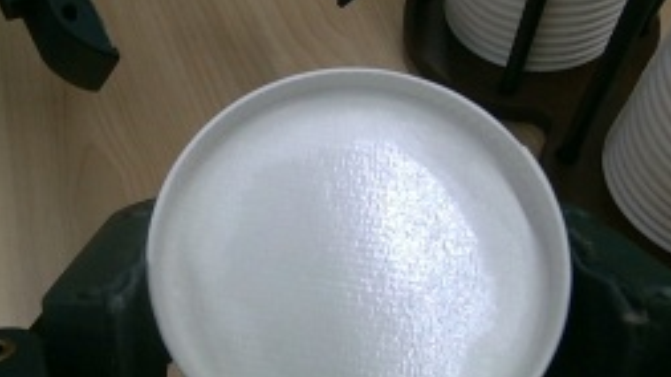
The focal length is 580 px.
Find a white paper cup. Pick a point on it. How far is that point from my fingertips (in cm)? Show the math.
Where the fingertips would meet: pixel (343, 251), depth ≈ 11.2 cm
White paper cup: pixel (359, 253), depth ≈ 8.2 cm
Ahead = object depth − fingertip depth = 8.2 − 11.2 = -3.0 cm
Right of the fingertips ≈ 0.0 cm
Down from the fingertips ≈ -0.2 cm
Distance = √(ahead² + right² + down²) = √((-3.0)² + 0.0² + (-0.2)²) = 3.0 cm
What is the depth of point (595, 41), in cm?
22.3
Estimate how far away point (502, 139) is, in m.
0.09
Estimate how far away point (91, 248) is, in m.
0.08
